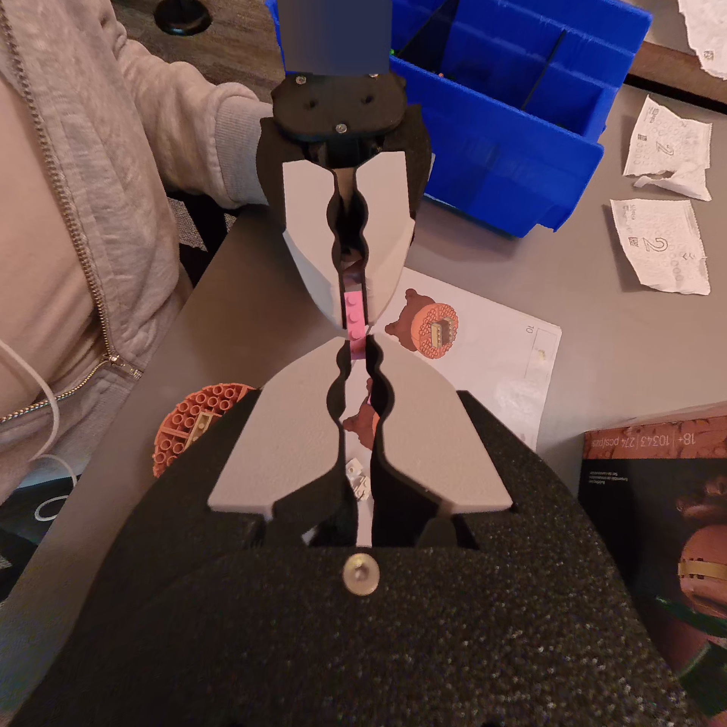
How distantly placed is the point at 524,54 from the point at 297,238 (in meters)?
0.39

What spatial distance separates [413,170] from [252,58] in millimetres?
1863

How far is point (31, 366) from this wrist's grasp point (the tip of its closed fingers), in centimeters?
19.9

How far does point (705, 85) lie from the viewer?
0.39 meters

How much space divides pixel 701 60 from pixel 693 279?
260 millimetres

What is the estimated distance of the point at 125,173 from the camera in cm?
20.6

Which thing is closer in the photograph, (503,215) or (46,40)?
(46,40)

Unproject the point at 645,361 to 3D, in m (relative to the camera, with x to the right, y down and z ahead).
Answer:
(0.266, -0.002, 0.288)

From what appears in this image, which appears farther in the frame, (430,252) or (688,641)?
(430,252)

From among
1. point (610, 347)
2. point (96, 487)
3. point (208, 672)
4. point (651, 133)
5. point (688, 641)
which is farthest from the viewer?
point (651, 133)

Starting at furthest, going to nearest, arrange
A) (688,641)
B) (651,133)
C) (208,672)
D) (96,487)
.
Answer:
(651,133) > (96,487) > (688,641) > (208,672)

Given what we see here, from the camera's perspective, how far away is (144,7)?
1449 mm

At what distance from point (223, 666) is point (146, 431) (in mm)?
252

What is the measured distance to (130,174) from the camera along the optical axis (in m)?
0.21

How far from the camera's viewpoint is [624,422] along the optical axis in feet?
0.84

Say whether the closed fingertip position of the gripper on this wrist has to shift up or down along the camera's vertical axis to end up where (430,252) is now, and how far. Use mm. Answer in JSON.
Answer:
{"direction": "up", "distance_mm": 102}

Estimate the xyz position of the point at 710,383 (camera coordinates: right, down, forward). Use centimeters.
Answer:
(32.6, 1.8, 28.6)

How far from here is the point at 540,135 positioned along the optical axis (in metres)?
0.22

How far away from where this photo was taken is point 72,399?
216 mm

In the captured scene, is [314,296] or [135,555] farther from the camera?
[314,296]

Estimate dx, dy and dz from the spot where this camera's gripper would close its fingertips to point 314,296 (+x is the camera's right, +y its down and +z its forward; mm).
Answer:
(-23, -23, 9)

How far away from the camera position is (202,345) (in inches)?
10.41

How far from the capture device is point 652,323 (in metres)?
0.30

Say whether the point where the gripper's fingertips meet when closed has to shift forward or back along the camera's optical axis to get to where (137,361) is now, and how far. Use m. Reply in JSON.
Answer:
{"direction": "forward", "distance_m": 0.106}

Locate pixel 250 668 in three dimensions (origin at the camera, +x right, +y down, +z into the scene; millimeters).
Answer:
(-15, 40, 40)

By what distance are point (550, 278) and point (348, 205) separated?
23.4cm

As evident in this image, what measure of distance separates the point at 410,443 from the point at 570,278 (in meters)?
0.33
